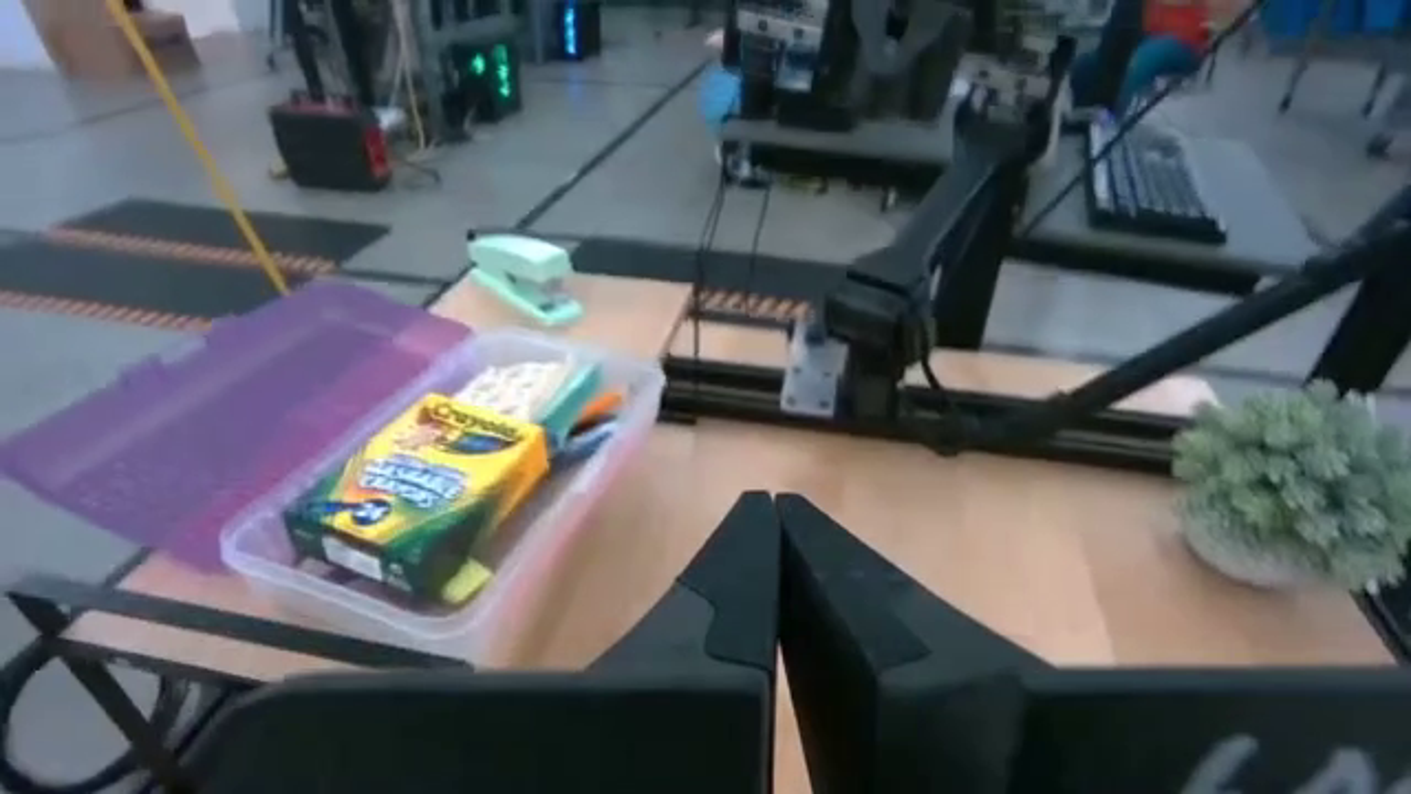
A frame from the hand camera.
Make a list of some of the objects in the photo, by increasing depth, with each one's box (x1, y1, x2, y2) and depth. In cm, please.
- yellow green crayon box: [284, 395, 549, 604], 30.5 cm
- clear plastic box: [220, 331, 664, 662], 31.6 cm
- purple plastic lid: [0, 280, 470, 569], 37.6 cm
- green potted plant: [1173, 382, 1411, 589], 45.4 cm
- mint green stapler: [467, 234, 582, 326], 52.7 cm
- black keyboard: [1087, 119, 1226, 245], 99.9 cm
- black computer tower: [445, 40, 523, 124], 447.9 cm

